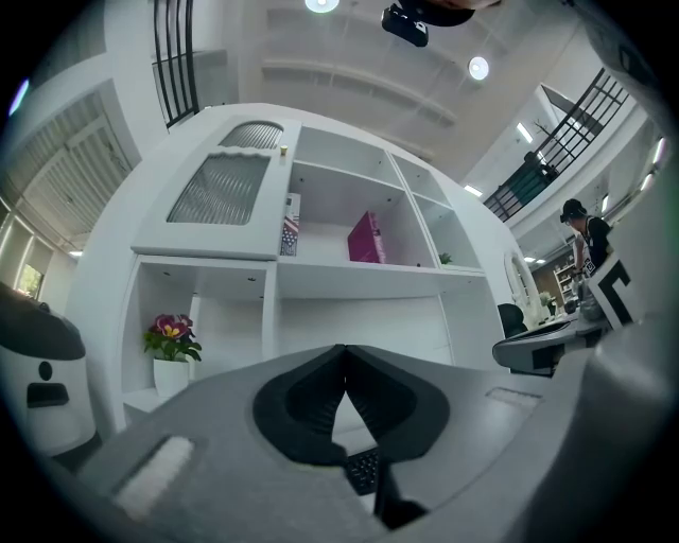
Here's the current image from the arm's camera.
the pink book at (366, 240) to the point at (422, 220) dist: 19.5 cm
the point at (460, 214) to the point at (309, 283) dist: 136.0 cm
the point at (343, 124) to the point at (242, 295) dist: 188.3 cm
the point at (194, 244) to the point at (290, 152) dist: 35.9 cm
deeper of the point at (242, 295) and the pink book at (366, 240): The pink book at (366, 240)
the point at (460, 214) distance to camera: 109.2 cm
